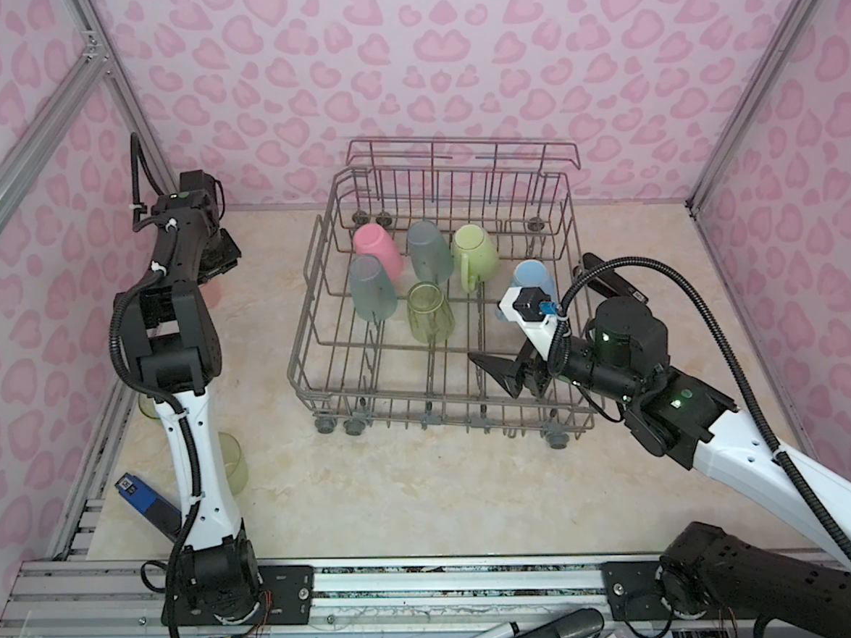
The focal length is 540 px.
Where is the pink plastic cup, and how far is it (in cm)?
(372, 239), 98.2 cm
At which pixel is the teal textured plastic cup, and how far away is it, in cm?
(432, 258), 101.1 cm
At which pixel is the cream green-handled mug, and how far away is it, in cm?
(476, 253), 97.0 cm
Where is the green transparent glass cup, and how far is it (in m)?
(429, 313), 0.909 m
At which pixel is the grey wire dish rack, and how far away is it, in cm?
(414, 255), 101.7 cm
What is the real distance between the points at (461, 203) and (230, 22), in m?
0.55
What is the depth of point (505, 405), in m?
0.89
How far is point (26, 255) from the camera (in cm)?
79.9
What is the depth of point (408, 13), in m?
0.94
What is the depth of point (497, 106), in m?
1.08
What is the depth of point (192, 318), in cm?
62.5
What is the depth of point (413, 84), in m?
1.04
